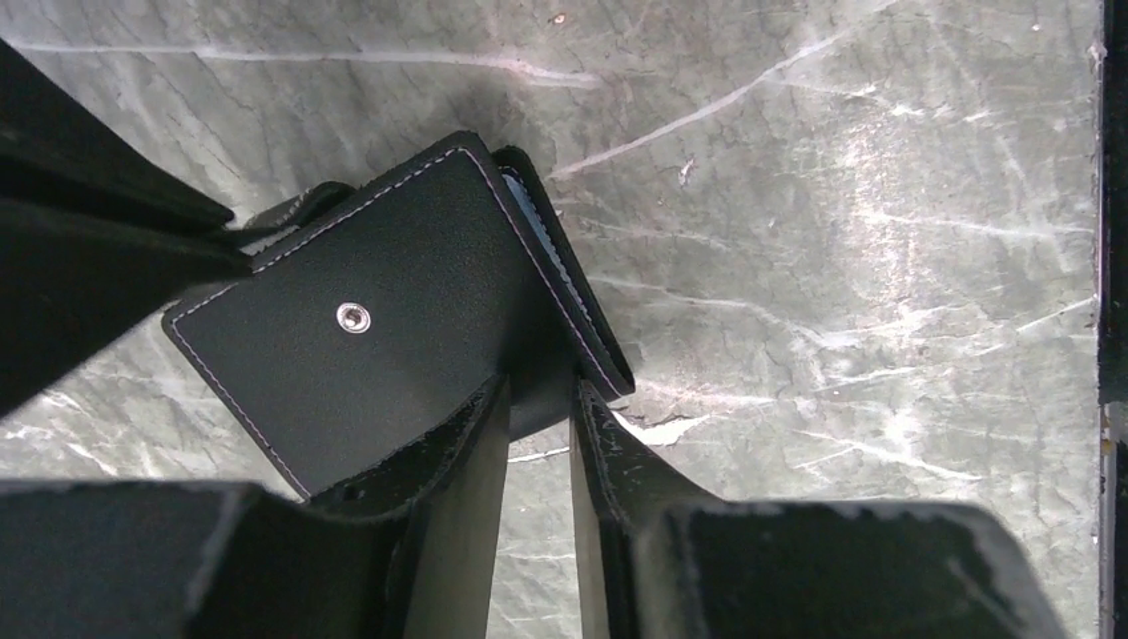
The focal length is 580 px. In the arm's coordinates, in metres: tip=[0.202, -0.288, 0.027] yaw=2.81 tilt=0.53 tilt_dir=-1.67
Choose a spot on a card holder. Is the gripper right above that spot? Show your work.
Card holder: at (417, 296)
Where the gripper would land: (539, 390)
Offset right in the picture ≈ -0.029 m
Offset up in the picture ≈ 0.025 m
Picture right, in the arm's axes = (cos(yaw), sin(yaw)) = (cos(2.81), sin(2.81)) = (-0.946, 0.326)
Picture up, in the arm's axes = (-sin(yaw), cos(yaw)) = (-0.326, -0.946)
Move = offset right × picture right + offset up × picture up = -0.029 × (-0.946, 0.326) + 0.025 × (-0.326, -0.946) = (0.019, -0.033) m
New position = tip + move = (0.202, -0.288) + (0.019, -0.033) = (0.221, -0.321) m
Length of the move = √(0.019² + (-0.033)²) = 0.038 m
Lined up (within 0.02 m)? 0.038 ≥ 0.02, so no
